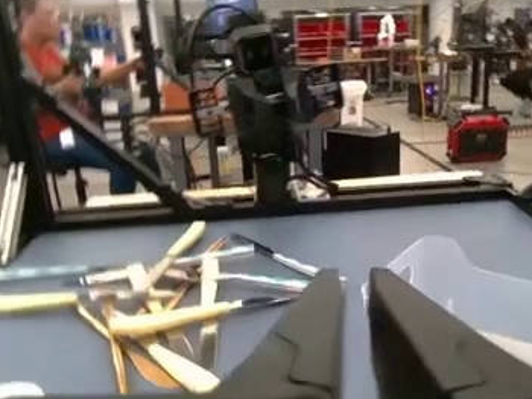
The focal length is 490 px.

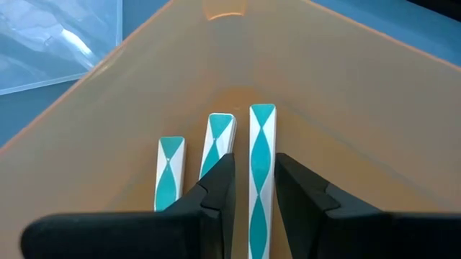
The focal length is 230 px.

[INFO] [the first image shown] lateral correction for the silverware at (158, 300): Left.
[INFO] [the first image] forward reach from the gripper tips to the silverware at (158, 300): 0.337 m.
